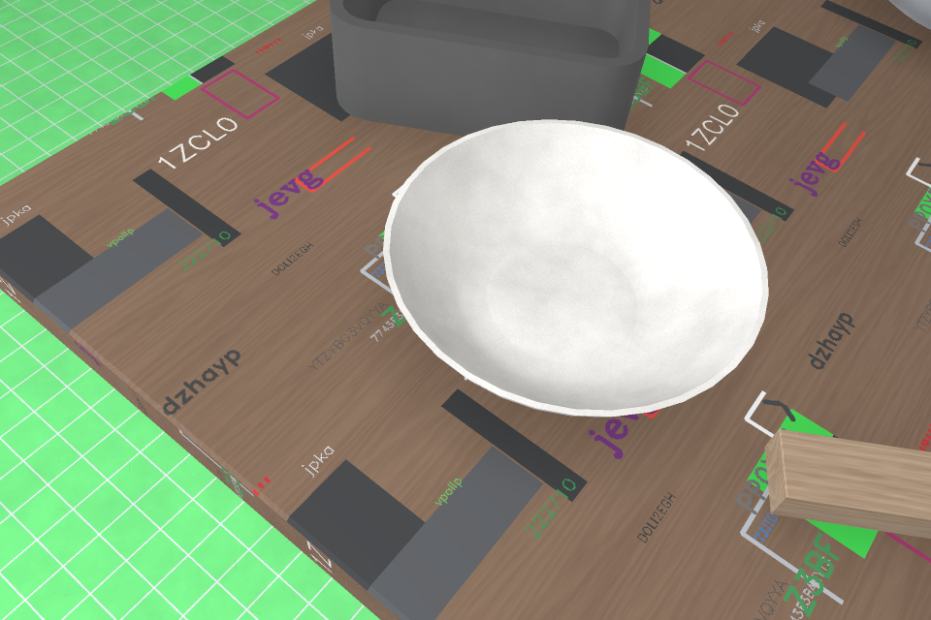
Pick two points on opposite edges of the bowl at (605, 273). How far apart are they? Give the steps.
Actual size ≈ 18.0 cm
Opposite edges: (385, 232), (766, 304)
Size in the image = √((766 - 385)² + (304 - 232)²) = 388 px
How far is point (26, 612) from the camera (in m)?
1.065
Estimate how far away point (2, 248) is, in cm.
41.9
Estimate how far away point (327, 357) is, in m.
0.393
